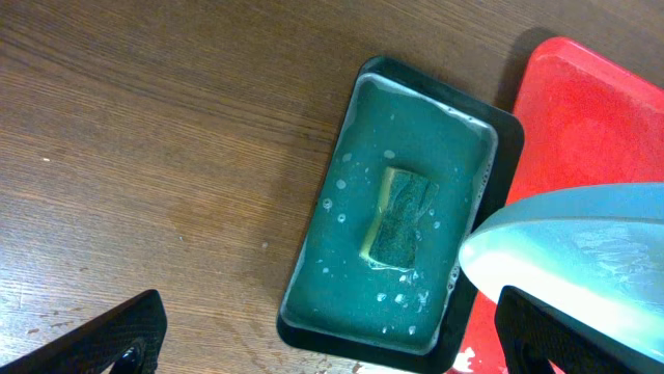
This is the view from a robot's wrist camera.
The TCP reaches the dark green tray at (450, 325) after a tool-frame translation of 4.9 inches right, 8.4 inches down and 7.2 inches forward.
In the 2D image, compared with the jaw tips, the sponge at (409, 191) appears higher.
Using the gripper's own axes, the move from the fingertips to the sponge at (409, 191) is 3.0 inches right, 3.0 inches down and 8.9 inches forward.
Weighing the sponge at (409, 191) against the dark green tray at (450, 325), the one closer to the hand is the sponge.
